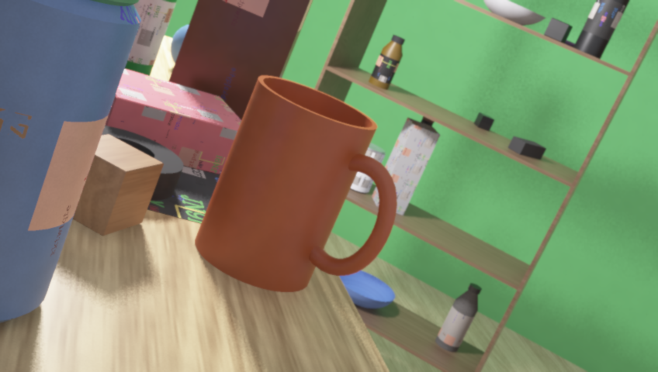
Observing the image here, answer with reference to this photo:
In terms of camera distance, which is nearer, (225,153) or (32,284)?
(32,284)

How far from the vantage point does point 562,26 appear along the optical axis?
68.13 inches

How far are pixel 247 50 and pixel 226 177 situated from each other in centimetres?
24.6

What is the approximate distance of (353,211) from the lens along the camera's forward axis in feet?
10.53

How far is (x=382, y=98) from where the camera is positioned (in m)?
3.11

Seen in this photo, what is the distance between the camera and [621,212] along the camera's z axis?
285.1cm

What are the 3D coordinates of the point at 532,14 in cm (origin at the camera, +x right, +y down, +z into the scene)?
(43.2, -36.5, 175.3)

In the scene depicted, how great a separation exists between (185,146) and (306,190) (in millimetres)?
180

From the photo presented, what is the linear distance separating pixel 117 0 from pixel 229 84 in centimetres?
39.7

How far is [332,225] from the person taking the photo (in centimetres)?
47.6

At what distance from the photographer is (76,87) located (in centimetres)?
29.6

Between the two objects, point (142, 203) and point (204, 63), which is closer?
point (142, 203)

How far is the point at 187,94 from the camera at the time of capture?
647mm

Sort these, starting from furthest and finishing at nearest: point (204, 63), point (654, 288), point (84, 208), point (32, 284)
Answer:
point (654, 288) > point (204, 63) > point (84, 208) > point (32, 284)

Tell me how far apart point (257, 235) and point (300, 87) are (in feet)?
0.33

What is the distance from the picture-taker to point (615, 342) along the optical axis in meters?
2.91

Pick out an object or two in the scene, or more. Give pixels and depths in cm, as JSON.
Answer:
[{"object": "mug", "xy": [292, 189], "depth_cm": 44.4}, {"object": "box", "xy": [176, 119], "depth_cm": 58.6}]

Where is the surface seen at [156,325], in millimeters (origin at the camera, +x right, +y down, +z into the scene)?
(-79, 64, 379)
